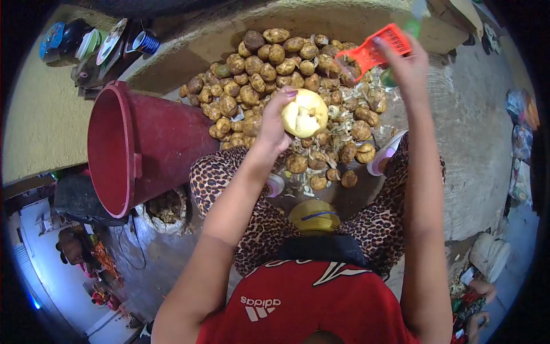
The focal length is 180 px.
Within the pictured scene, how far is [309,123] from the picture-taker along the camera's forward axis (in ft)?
0.831

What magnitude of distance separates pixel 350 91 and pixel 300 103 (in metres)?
0.506

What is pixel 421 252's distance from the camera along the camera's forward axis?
176mm

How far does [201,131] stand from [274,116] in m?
0.501

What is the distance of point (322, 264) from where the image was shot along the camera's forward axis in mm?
255

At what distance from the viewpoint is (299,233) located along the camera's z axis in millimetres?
447

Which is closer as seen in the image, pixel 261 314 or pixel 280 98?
pixel 261 314

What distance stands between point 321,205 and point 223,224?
0.518 m

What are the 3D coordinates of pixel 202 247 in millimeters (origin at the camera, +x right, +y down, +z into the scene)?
(-123, 132, 268)

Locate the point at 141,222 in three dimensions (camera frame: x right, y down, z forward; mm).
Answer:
(-1043, 409, 1059)

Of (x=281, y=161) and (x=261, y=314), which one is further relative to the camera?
(x=281, y=161)

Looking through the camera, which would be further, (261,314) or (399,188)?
(399,188)

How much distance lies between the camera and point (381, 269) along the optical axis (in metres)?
0.305

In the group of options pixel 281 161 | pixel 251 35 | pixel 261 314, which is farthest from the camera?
pixel 281 161

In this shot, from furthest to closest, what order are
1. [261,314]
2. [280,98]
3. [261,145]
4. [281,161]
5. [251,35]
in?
[281,161]
[251,35]
[261,145]
[280,98]
[261,314]

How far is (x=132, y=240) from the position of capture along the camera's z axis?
3.666ft

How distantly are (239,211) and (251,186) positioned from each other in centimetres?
4.9

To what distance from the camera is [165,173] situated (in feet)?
1.606

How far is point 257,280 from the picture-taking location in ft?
0.751

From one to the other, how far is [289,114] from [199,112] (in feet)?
1.904

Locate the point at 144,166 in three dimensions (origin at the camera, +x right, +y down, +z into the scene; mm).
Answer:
(-339, -12, 372)

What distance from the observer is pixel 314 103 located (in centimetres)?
23.9

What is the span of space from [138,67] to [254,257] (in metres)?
0.825
